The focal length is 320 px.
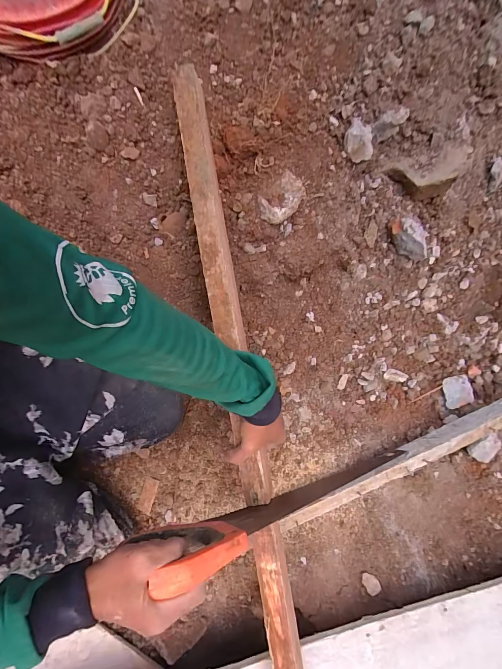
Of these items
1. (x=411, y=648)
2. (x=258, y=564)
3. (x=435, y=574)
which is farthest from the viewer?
(x=435, y=574)

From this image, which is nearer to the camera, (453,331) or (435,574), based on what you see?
(435,574)

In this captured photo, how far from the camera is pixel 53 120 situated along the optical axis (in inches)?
21.62

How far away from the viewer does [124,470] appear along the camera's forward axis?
23.25 inches

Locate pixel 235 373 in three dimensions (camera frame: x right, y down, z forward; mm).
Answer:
(-20, 49, 375)

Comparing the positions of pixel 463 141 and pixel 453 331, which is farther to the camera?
pixel 453 331

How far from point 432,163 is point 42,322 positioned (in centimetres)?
70.2

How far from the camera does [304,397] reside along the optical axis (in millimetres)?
693

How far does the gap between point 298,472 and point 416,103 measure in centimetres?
68.5

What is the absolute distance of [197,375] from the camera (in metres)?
0.342

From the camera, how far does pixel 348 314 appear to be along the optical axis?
0.733 m

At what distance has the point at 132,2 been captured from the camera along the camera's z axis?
57.9 centimetres

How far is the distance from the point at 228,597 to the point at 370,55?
0.983 metres

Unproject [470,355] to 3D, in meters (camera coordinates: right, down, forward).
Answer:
(0.486, 0.057, 0.765)

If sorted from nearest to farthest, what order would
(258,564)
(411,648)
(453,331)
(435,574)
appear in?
(258,564) < (411,648) < (435,574) < (453,331)

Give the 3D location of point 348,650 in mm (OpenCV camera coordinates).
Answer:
(165, 543, 505)

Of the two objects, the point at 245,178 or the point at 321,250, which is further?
the point at 321,250

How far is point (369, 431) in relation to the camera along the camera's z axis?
0.687m

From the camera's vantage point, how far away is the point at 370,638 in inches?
20.16

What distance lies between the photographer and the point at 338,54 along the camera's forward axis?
60.3 cm

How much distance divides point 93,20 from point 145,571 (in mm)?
739

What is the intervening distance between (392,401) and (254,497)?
404 mm

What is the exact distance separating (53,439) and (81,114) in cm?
52.7
